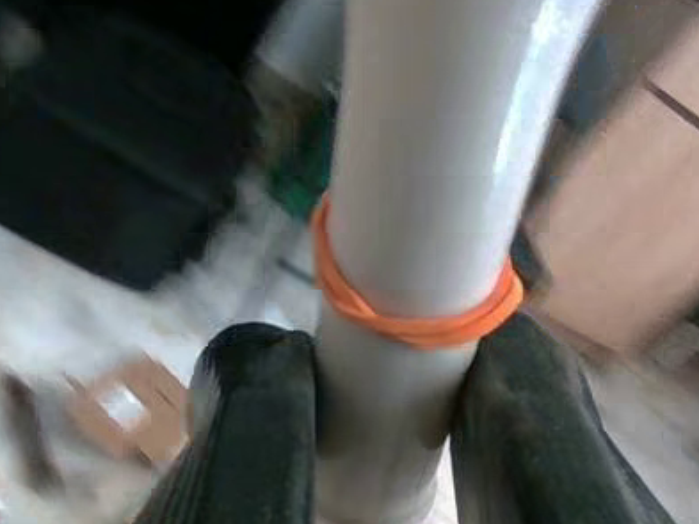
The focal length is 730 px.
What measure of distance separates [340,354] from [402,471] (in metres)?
0.025

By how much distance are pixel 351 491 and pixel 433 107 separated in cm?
5.7

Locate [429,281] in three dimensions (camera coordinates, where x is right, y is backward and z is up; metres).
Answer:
(0.008, -0.074, -0.002)

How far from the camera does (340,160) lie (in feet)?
0.246

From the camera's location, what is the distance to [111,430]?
0.916 metres

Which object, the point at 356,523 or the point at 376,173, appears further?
the point at 356,523

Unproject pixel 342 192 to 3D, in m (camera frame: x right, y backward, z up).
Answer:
(-0.001, -0.076, 0.007)

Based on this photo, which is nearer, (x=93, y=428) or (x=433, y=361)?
(x=433, y=361)

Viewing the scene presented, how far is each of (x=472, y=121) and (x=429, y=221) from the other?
0.011m

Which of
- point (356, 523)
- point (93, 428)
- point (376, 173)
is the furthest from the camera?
point (93, 428)

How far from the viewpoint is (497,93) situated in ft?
0.210

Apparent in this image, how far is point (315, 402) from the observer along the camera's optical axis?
3.51 inches

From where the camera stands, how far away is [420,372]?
0.082 meters

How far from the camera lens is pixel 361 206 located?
0.240 ft

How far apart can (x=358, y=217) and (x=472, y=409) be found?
2.8cm

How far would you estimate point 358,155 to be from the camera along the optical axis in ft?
0.235

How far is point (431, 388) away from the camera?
85 millimetres

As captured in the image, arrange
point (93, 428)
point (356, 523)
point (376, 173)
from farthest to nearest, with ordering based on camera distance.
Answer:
1. point (93, 428)
2. point (356, 523)
3. point (376, 173)

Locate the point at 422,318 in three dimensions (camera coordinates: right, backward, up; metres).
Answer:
(0.008, -0.077, -0.006)

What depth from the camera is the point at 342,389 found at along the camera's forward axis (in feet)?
0.281

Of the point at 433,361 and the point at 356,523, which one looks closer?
the point at 433,361
